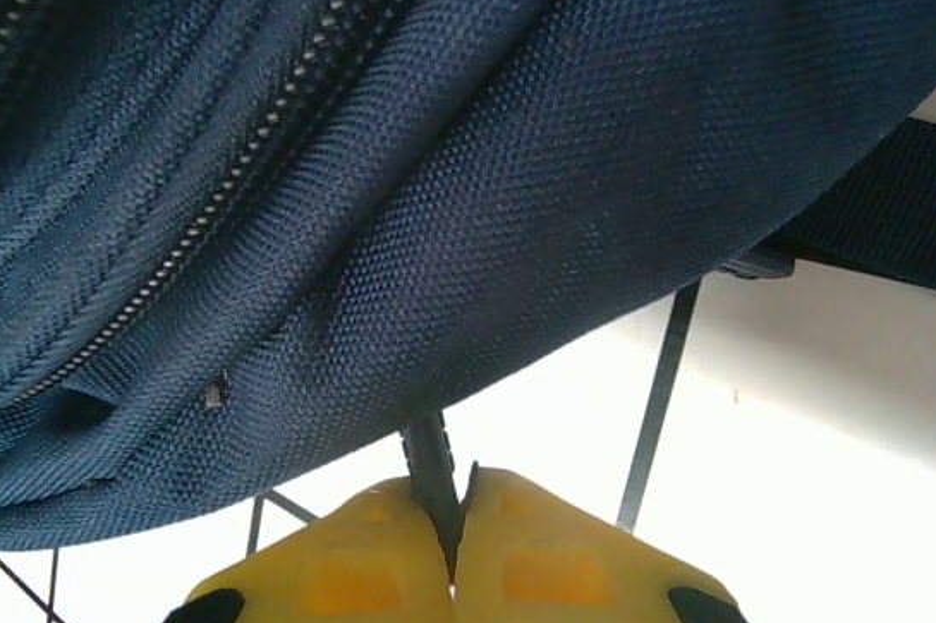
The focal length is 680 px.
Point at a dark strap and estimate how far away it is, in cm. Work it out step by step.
Location: (905, 217)
Edges: (878, 275), (915, 121)
Size in pixels = sqrt((915 - 878)^2 + (275 - 121)^2) = 158 px
True size ≈ 2.5 cm
Distance = focal length * true size / size in pixels = 680 * 2.5 / 158 = 10.8 cm
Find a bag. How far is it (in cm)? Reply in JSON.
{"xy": [284, 139], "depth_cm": 6.0}
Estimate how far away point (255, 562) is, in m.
0.068
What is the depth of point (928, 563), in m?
0.110
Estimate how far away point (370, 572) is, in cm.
6.9
